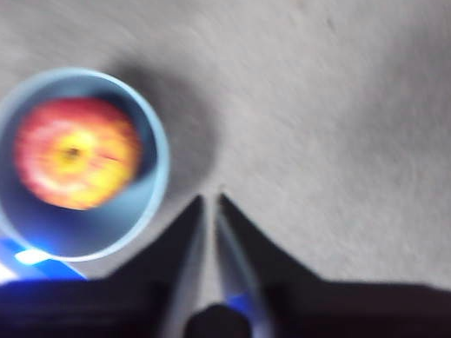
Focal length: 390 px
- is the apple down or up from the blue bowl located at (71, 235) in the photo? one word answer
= up
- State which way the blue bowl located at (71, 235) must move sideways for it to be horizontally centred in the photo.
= right
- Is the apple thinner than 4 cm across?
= No.
